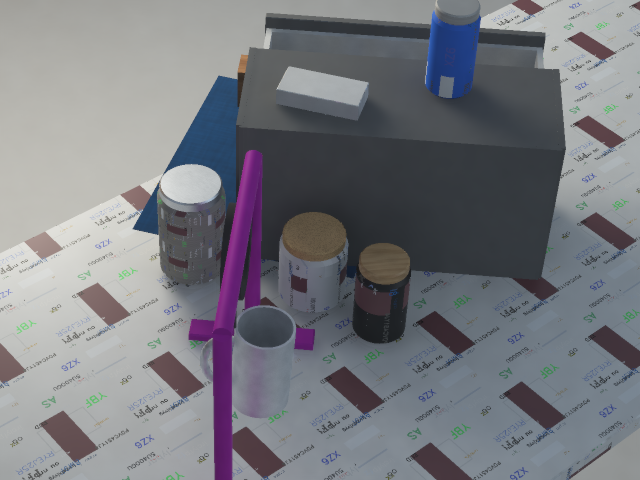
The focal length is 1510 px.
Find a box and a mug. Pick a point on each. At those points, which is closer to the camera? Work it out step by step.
Box: pixel (322, 93), depth ≈ 191.1 cm
Mug: pixel (259, 365), depth ≈ 166.2 cm
Depths: 166.2 < 191.1
Closer: mug
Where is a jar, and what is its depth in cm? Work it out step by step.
Location: (452, 47)
Opposite edges: (429, 46), (476, 51)
Size in the image = √((476 − 429)² + (51 − 46)²) = 47 px
Real size ≈ 5.9 cm
Distance from the camera = focal length × real size ÷ size in the image = 1510 × 5.9 ÷ 47 = 189.6 cm
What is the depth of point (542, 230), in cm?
197.5
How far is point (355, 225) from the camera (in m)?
1.992
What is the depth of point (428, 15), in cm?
396.5
